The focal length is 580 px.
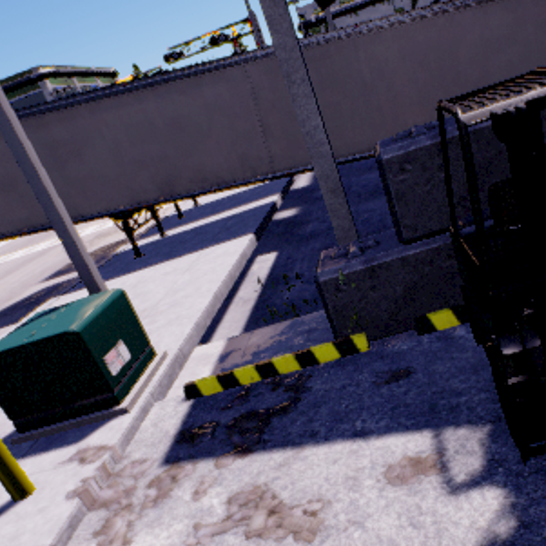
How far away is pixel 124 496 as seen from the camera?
5.19 meters

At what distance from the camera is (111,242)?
24.4m

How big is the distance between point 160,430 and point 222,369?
1.47 m

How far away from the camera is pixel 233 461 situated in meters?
5.05

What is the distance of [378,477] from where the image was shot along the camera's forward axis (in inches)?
159

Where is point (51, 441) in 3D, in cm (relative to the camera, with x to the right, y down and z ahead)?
(-243, 193, 663)

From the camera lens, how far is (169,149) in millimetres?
15617

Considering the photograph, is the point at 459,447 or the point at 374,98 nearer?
the point at 459,447

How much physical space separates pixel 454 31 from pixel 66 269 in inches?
574

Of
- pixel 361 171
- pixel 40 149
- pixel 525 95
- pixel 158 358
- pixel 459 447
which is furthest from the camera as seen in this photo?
pixel 361 171

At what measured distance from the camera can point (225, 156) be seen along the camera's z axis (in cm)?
1546

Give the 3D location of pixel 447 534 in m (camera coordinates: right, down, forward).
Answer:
(1.07, 1.61, 3.26)

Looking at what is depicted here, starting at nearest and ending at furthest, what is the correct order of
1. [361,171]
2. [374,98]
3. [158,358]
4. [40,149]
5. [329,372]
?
[329,372]
[158,358]
[374,98]
[40,149]
[361,171]

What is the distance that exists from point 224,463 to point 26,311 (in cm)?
1298

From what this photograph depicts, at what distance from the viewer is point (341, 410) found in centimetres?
518

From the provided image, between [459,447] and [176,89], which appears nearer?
[459,447]

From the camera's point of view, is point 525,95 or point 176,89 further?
point 176,89

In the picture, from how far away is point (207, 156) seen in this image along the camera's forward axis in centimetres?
1552

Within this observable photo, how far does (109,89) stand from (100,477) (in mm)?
11842

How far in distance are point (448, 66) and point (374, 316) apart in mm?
9694

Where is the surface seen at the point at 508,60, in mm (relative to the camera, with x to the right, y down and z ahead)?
(5505, -4772, 13850)

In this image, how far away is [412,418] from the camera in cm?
463

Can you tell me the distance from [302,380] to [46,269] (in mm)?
19345
